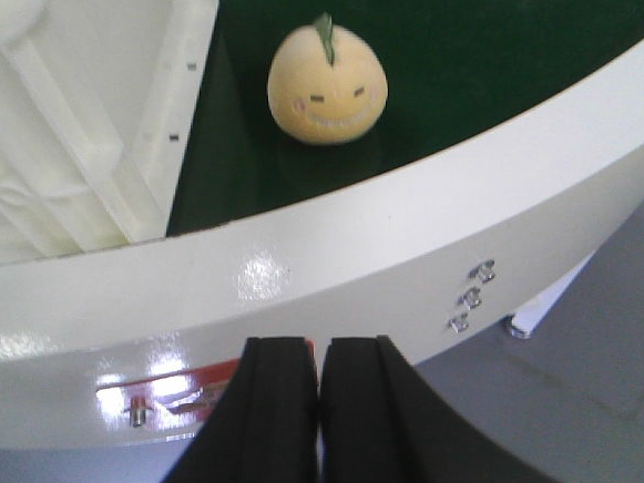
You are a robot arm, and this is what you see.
Prompt: How much distance separates the camera from the spot at pixel (323,143)?
Response: 0.375 meters

Prompt: How much distance separates the camera from the spot at pixel (337,41)?
Response: 0.338 meters

Prompt: How much distance separates the camera from the spot at pixel (426,168)?
Response: 0.296 meters

